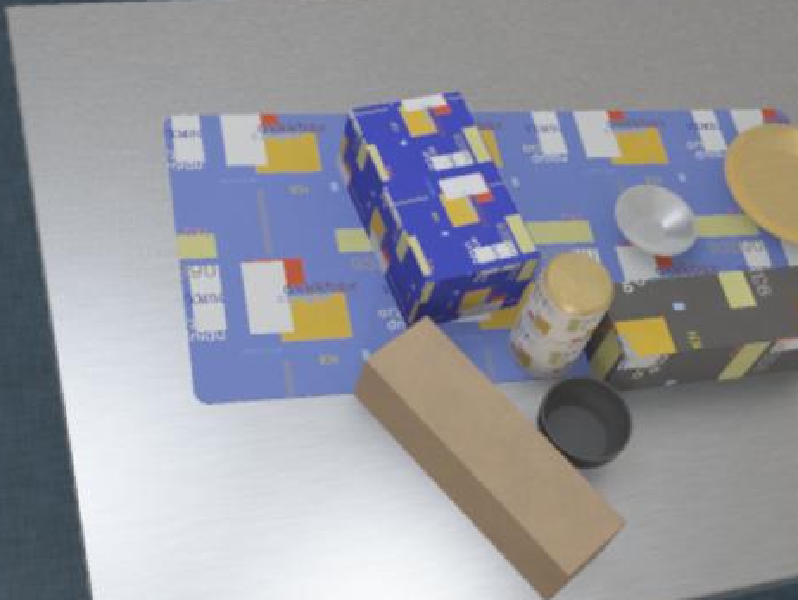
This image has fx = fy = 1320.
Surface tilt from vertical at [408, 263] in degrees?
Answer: approx. 1 deg
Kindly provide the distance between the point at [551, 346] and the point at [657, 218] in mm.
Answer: approx. 253 mm
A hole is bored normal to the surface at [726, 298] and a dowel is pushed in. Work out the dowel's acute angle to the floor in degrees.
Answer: approx. 90 deg
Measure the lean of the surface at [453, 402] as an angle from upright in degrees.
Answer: approx. 90 deg
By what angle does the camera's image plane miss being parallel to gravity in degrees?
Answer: approx. 56 deg
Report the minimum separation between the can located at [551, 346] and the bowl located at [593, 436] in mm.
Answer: approx. 18 mm
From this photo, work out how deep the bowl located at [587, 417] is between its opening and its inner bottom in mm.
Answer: approx. 36 mm
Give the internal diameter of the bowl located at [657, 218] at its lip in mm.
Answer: approx. 81 mm
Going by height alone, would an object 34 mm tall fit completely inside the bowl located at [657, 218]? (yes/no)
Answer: no
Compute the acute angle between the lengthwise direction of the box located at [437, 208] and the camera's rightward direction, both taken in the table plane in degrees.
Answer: approx. 69 deg
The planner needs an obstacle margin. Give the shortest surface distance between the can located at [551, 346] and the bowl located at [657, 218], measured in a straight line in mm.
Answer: approx. 121 mm
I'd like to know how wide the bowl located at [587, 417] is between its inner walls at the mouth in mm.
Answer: approx. 81 mm
